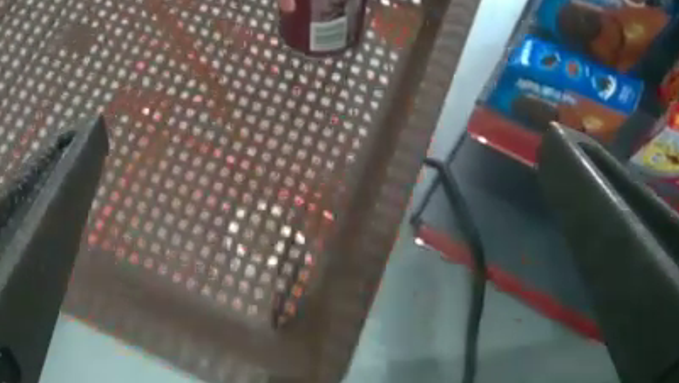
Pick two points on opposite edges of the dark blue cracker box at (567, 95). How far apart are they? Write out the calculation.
Real span ≈ 13.6 cm
Edge pixels: (503, 69), (625, 120)
Span in pixels = √((625 − 503)² + (120 − 69)²) = 132 px
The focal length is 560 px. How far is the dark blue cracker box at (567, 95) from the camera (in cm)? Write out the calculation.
Depth = focal length × real span ÷ span in pixels = 560 × 13.6 ÷ 132 = 57.7 cm
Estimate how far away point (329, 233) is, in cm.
35.7
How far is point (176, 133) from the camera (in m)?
0.393
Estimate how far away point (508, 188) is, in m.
1.090
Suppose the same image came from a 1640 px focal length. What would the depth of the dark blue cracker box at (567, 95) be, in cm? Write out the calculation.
Depth = focal length × real span ÷ span in pixels = 1640 × 13.6 ÷ 132 = 169.0 cm
